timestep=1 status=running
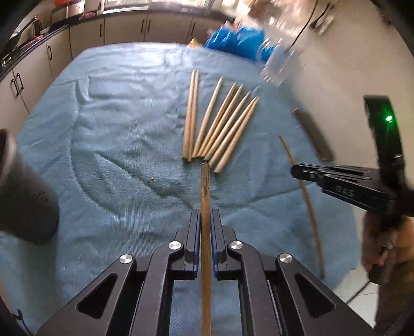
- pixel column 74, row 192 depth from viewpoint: 5 inches
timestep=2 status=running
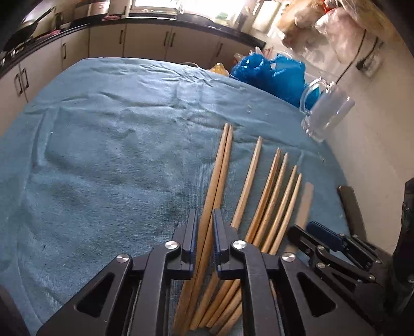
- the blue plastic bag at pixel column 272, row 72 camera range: 19 inches
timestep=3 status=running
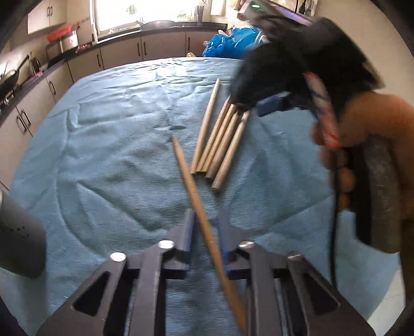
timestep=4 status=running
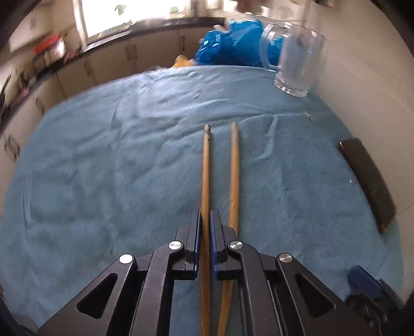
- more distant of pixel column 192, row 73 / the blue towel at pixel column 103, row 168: pixel column 192, row 73
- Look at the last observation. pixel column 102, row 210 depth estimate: 5 inches
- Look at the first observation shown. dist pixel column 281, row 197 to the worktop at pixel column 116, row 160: 9 inches
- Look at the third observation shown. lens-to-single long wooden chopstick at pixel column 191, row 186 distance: 6 inches
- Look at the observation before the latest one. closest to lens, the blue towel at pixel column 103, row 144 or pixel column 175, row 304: pixel column 175, row 304
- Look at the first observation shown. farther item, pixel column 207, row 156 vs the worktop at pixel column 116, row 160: pixel column 207, row 156
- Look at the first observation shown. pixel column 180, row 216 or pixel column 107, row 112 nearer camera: pixel column 180, row 216
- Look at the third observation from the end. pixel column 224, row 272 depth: 3 inches
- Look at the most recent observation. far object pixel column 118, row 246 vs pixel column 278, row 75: pixel column 278, row 75
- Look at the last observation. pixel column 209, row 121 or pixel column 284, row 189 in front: pixel column 284, row 189
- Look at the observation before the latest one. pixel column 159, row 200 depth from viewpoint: 5 inches
